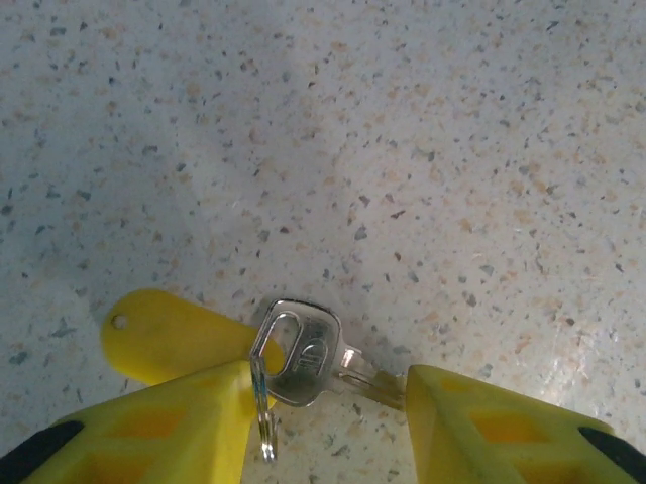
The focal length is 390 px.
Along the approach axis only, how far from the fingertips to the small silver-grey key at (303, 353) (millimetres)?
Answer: 8 millimetres
